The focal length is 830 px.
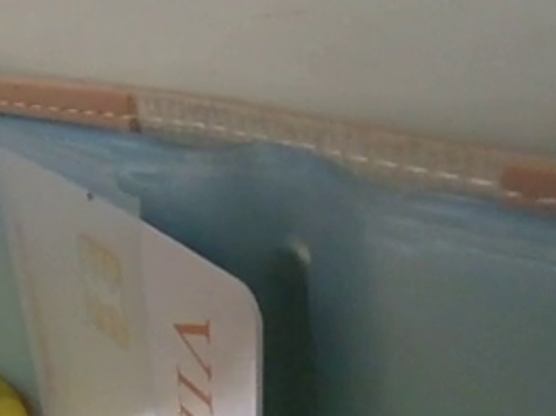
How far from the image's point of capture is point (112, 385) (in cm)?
10.2

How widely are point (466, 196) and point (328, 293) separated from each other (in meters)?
0.018

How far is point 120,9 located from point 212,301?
0.108 feet

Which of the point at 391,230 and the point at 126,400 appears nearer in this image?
the point at 391,230

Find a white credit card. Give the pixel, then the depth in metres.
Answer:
(116, 322), 0.096 metres

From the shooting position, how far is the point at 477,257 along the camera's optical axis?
0.070m

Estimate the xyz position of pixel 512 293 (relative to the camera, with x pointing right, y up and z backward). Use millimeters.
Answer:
(19, -7, -69)

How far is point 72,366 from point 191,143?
0.131 ft

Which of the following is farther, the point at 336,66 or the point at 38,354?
the point at 38,354

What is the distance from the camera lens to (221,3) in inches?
3.18

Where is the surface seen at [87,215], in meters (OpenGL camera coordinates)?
(-0.022, -0.001, -0.093)

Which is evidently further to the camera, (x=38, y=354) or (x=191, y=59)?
(x=38, y=354)

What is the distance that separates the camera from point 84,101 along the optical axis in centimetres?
9.5

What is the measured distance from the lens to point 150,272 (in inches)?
3.43

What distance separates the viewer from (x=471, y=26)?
6.8cm

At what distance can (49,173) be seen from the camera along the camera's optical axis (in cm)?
9.5

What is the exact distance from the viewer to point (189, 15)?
0.083 metres

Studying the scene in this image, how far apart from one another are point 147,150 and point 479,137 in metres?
0.034
